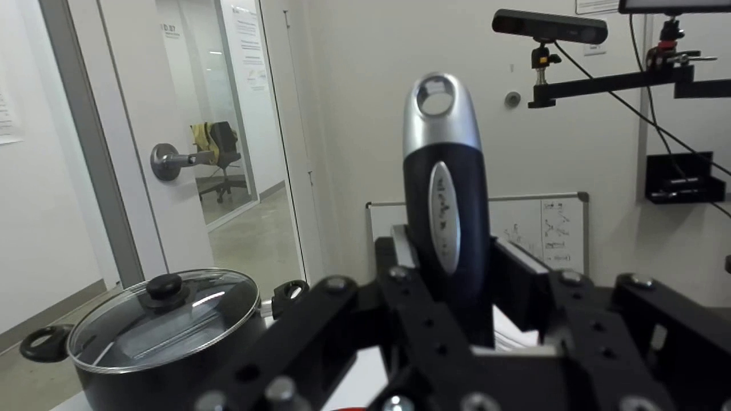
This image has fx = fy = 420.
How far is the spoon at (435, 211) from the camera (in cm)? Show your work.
Physical size ≈ 2.8 cm
Edge pixels: (407, 214), (487, 208)
Size in the image = sqrt((487 - 407)^2 + (214 - 208)^2) = 80 px
Distance = focal length * physical size / size in the image = 420 * 2.8 / 80 = 14.7 cm
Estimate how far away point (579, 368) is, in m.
0.087
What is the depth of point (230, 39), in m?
4.170
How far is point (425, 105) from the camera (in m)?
0.160
